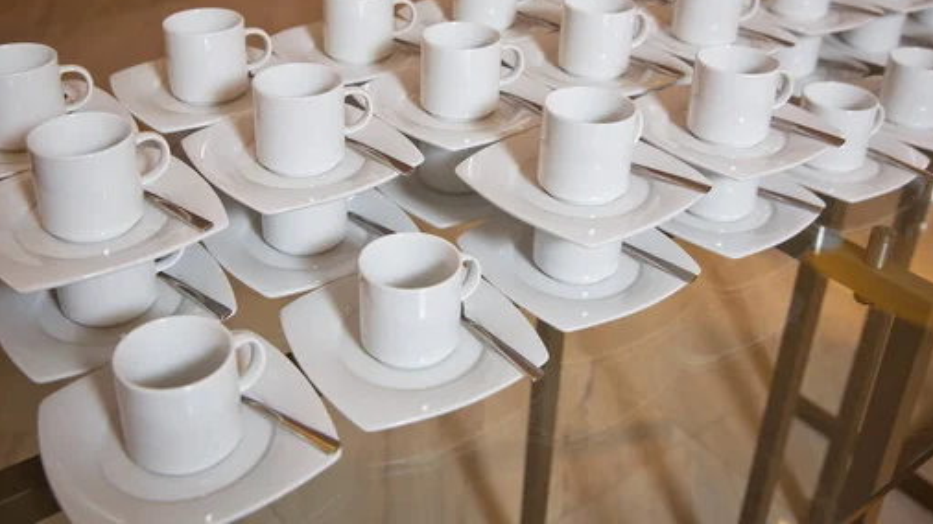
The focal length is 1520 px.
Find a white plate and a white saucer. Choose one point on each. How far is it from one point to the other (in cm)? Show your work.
White plate: pixel (70, 261), depth ≈ 84.7 cm
White saucer: pixel (391, 386), depth ≈ 84.6 cm
Difference in the image plane ≈ 19.2 cm
Depth difference = 84.7 − 84.6 = 0.1 cm
Distance = √(difference in the image plane² + depth difference²) = √(19.2² + 0.1²) = 19.2 cm
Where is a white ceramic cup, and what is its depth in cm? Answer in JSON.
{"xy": [183, 392], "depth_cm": 75.9}
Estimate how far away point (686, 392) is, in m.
0.953
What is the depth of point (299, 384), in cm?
83.3
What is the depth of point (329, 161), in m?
0.946
